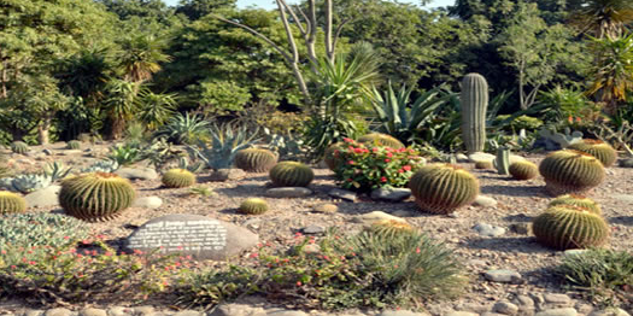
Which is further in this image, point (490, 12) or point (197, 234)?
point (490, 12)

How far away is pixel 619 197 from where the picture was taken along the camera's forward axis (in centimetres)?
862

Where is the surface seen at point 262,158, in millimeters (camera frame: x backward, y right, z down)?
(-10887, -835, 3)

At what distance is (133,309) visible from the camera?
5.15 m

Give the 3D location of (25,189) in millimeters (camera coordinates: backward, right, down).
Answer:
(-9743, -3893, 416)

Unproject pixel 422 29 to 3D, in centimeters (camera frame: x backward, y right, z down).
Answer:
(-2629, 418, -506)

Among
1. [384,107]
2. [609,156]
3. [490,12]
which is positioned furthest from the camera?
[490,12]

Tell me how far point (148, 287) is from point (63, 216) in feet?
7.97

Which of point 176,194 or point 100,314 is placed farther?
point 176,194

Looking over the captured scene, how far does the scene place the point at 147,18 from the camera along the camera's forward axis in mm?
31824

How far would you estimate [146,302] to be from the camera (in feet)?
17.3

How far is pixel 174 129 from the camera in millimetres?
15366

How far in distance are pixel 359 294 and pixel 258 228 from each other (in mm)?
2266

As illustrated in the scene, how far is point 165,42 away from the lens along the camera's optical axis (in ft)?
72.3

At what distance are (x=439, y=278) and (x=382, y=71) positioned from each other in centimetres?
2042

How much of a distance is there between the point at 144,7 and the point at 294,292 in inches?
1247

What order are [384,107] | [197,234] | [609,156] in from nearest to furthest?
[197,234] → [609,156] → [384,107]

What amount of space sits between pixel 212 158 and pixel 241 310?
6.15 meters

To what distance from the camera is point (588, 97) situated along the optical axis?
51.6 feet

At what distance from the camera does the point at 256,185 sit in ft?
31.7

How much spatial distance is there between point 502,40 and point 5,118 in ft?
55.9

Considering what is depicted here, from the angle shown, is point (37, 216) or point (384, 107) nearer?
point (37, 216)

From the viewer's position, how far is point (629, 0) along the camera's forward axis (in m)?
15.5
